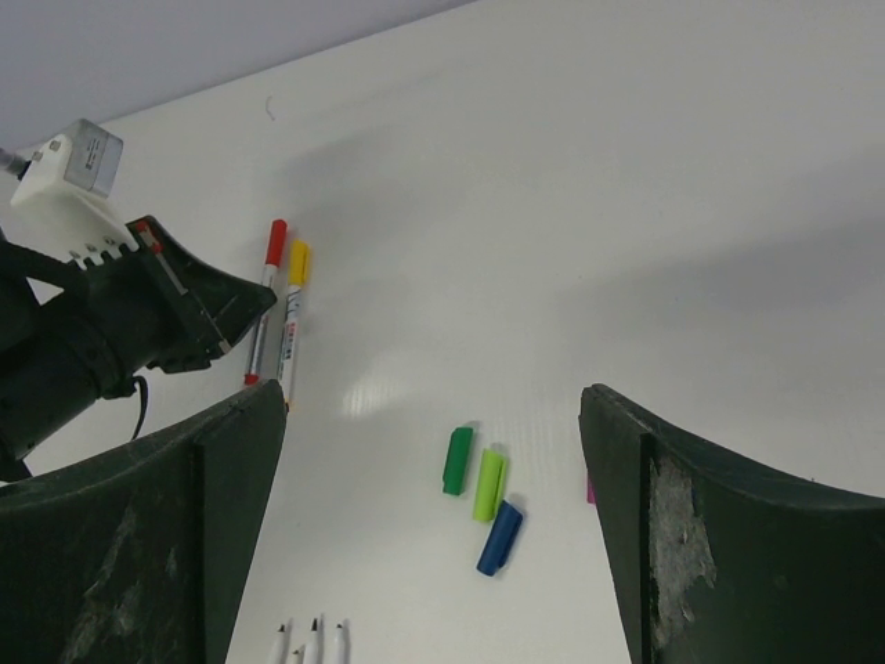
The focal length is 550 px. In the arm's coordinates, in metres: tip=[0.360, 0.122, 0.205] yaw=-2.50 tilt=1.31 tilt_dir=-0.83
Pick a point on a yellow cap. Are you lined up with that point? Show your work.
Yellow cap: pixel (299, 259)
Going straight down, the gripper lands at: (563, 480)
Offset right in the picture ≈ -0.194 m
Offset up in the picture ≈ 0.180 m
Picture right, in the arm's axes = (cos(yaw), sin(yaw)) = (cos(-2.50), sin(-2.50)) = (-0.801, -0.598)
Picture up, in the arm's axes = (-sin(yaw), cos(yaw)) = (0.598, -0.801)
Move = offset right × picture right + offset up × picture up = -0.194 × (-0.801, -0.598) + 0.180 × (0.598, -0.801) = (0.263, -0.028) m
Target = tip + move = (0.360, 0.122) + (0.263, -0.028) = (0.623, 0.094) m
Length of the move = √(0.263² + (-0.028)²) = 0.264 m
Lined up (within 0.02 m)? 0.264 ≥ 0.02, so no
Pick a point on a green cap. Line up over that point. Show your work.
Green cap: pixel (462, 436)
Going straight down, the gripper lands at: (563, 480)
Offset right in the picture ≈ -0.058 m
Offset up in the picture ≈ 0.028 m
Picture right, in the arm's axes = (cos(yaw), sin(yaw)) = (cos(-2.50), sin(-2.50)) = (-0.801, -0.598)
Picture up, in the arm's axes = (-sin(yaw), cos(yaw)) = (0.598, -0.801)
Move = offset right × picture right + offset up × picture up = -0.058 × (-0.801, -0.598) + 0.028 × (0.598, -0.801) = (0.063, 0.012) m
Target = tip + move = (0.360, 0.122) + (0.063, 0.012) = (0.423, 0.134) m
Length of the move = √(0.063² + 0.012²) = 0.064 m
Lined up already (within 0.02 m)? 0.064 ≥ 0.02, so no
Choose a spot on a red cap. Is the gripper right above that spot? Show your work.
Red cap: pixel (278, 228)
Going straight down, the gripper lands at: (563, 480)
Offset right in the picture ≈ -0.217 m
Offset up in the picture ≈ 0.212 m
Picture right, in the arm's axes = (cos(yaw), sin(yaw)) = (cos(-2.50), sin(-2.50)) = (-0.801, -0.598)
Picture up, in the arm's axes = (-sin(yaw), cos(yaw)) = (0.598, -0.801)
Move = offset right × picture right + offset up × picture up = -0.217 × (-0.801, -0.598) + 0.212 × (0.598, -0.801) = (0.301, -0.040) m
Target = tip + move = (0.360, 0.122) + (0.301, -0.040) = (0.661, 0.082) m
Length of the move = √(0.301² + (-0.040)²) = 0.304 m
Lined up (within 0.02 m)? 0.304 ≥ 0.02, so no
